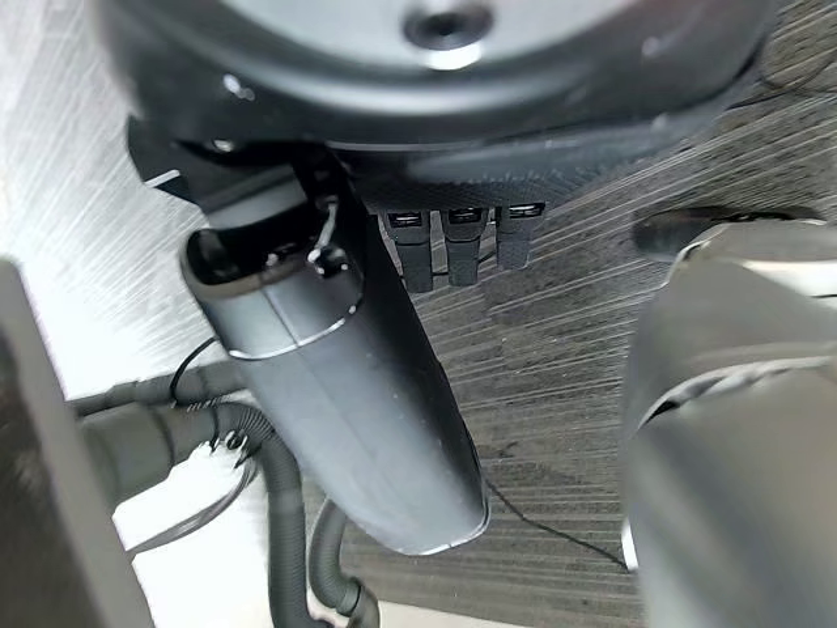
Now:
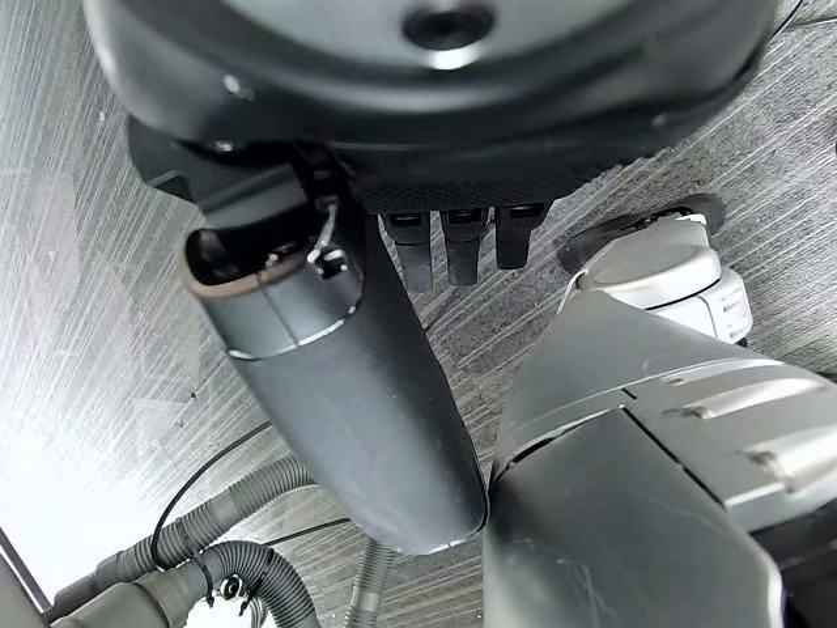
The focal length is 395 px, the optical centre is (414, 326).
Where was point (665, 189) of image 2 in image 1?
[772, 191]
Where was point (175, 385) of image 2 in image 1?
hidden
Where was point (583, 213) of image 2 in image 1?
[677, 192]
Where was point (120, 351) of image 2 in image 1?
[155, 200]
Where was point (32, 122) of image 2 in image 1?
out of view
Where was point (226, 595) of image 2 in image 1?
[229, 446]
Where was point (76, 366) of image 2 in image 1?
[107, 203]
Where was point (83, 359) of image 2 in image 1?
[115, 197]
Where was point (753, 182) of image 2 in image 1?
out of view
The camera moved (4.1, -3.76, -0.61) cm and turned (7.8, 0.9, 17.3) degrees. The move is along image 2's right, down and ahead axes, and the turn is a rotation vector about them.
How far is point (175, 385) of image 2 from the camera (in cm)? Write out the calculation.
In image 1: hidden, so can't triangulate
Estimated depth ≈ 103.7 cm
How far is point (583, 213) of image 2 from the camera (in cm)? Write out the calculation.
In image 1: (677, 192)
Lens distortion: small
Corrected for the turn = (677, 192) rotated by (-7.8, -0.9, -17.3) degrees = (615, 184)
Parallax in x = 615 − 583 = 32 px
Pixels from centre = 615 − 414 = 201 px
Depth = (focal length × move right − pixels from centre × move ahead) ÷ parallax = (395 × 4.1 − 201 × (-0.61)) ÷ 32 = (1619.5 − (-122.61)) ÷ 32 = 1742.11 ÷ 32 = 54.4 cm
